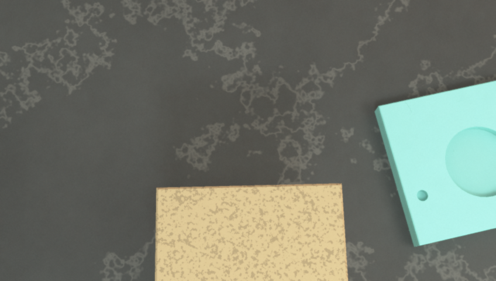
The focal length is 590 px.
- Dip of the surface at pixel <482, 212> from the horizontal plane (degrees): 0
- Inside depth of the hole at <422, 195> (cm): 0.4
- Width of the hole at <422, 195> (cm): 0.7
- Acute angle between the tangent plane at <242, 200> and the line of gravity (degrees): 90
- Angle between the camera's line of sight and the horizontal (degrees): 75
